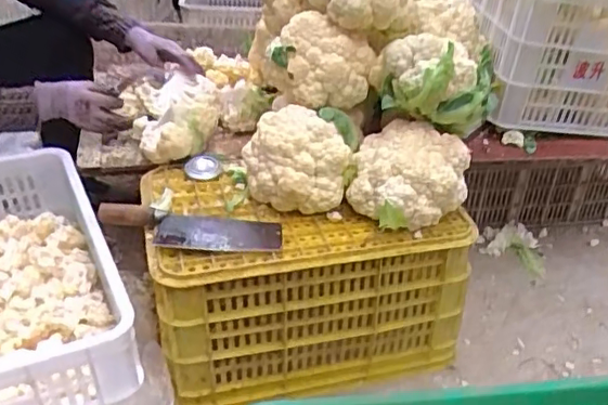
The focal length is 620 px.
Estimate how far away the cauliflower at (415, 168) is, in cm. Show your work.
Edges: (346, 189), (467, 189)
True size ≈ 19.6 cm
Apparent size = 467 - 346 = 121 px
Depth = focal length · true size / apparent size = 620 · 19.6 / 121 = 100.4 cm
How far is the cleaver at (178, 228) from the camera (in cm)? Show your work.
Edges: (98, 219), (282, 243)
True size ≈ 27.5 cm
Apparent size = √((282 - 98)² + (243 - 219)²) = 186 px
Depth = focal length · true size / apparent size = 620 · 27.5 / 186 = 91.7 cm
